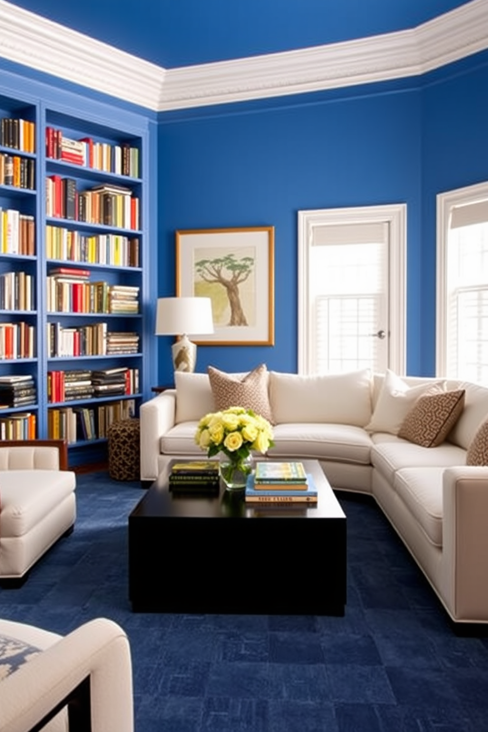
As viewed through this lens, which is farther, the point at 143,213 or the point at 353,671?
the point at 143,213

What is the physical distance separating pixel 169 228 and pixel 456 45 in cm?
284

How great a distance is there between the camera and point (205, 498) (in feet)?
9.23

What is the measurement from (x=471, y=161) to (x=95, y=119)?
308 centimetres

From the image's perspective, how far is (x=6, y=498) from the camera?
275 cm

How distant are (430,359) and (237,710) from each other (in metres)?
3.72

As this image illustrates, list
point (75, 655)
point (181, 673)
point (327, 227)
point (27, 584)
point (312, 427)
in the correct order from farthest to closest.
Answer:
1. point (327, 227)
2. point (312, 427)
3. point (27, 584)
4. point (181, 673)
5. point (75, 655)

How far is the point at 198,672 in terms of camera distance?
2.05m

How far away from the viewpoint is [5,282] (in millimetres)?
4496

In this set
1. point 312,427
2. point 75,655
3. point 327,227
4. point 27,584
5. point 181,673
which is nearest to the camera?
point 75,655

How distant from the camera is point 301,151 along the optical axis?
5309 millimetres

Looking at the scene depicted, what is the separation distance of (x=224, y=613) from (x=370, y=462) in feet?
6.02

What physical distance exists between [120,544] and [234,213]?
131 inches

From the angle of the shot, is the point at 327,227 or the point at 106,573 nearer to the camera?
the point at 106,573

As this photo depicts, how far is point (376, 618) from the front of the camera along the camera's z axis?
2.46 m

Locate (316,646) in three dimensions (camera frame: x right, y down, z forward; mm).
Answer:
(272, 1057, 2238)

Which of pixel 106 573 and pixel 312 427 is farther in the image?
pixel 312 427

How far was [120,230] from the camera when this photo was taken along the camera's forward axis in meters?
5.32

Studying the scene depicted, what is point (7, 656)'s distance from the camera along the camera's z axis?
127 cm

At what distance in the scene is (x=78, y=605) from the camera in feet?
8.39

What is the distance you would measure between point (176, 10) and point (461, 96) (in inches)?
89.0

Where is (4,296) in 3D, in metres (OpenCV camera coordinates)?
(-1.82, -0.53, 4.50)

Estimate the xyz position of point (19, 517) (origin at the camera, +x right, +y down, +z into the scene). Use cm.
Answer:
(-102, 69, 269)
